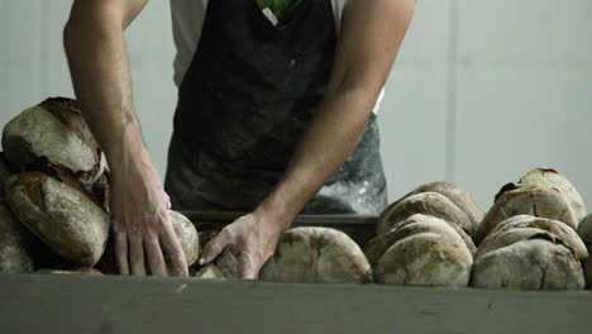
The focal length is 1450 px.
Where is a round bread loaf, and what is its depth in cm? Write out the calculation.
Position in the image: (529, 267)
Endpoints: (473, 268), (581, 266)
Span in the image = √((581 - 473)² + (268 - 266)²) = 108 px
Actual span ≈ 17.5 cm
Depth = focal length · actual span / span in the image = 1450 · 17.5 / 108 = 235.0 cm
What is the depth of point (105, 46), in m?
3.424
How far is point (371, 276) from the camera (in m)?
2.416
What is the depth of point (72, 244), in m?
2.665
